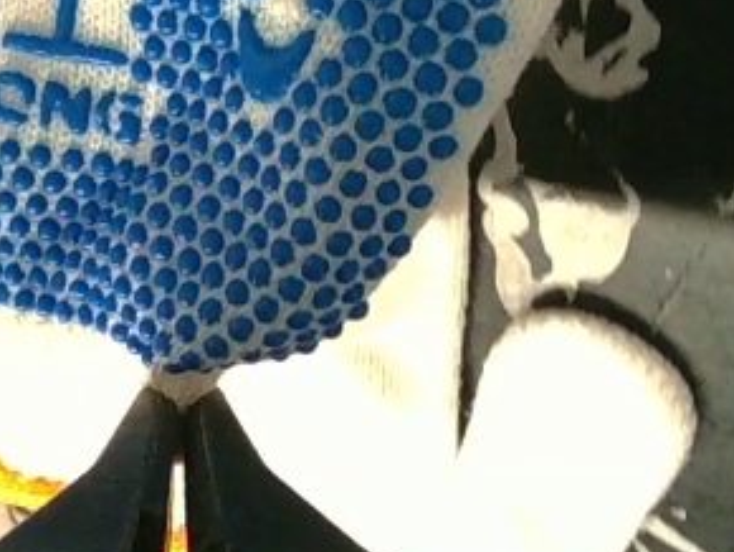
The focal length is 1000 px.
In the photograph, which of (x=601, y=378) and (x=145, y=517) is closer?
(x=145, y=517)

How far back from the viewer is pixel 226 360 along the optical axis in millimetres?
131

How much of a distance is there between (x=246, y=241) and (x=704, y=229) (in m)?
0.056

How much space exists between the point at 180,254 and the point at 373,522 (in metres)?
0.101

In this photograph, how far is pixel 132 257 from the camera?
0.435ft

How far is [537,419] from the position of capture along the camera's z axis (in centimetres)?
16.4

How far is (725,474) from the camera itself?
6.14 inches

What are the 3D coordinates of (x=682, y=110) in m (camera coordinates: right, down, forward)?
(0.035, -0.019, 0.120)

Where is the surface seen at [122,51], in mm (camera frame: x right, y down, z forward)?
(-33, -30, 130)

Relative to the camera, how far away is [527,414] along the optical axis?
6.48 inches

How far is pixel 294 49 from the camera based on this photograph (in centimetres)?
11.8

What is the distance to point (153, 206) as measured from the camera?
13.1 centimetres

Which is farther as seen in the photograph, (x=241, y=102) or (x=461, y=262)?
(x=461, y=262)

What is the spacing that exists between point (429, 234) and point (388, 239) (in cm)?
3.0

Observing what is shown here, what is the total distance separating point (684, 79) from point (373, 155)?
0.116 ft

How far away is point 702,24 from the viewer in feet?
0.367

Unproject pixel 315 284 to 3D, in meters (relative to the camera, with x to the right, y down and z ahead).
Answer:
(-0.007, 0.001, 0.126)

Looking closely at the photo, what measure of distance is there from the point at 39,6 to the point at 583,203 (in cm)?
7.8

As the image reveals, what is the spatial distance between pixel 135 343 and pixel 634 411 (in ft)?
0.240

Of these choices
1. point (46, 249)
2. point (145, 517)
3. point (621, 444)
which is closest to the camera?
point (145, 517)

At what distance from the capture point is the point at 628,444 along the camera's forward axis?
158 mm

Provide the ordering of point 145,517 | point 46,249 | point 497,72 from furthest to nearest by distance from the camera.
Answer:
point 46,249, point 497,72, point 145,517

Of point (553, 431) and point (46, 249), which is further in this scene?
point (553, 431)
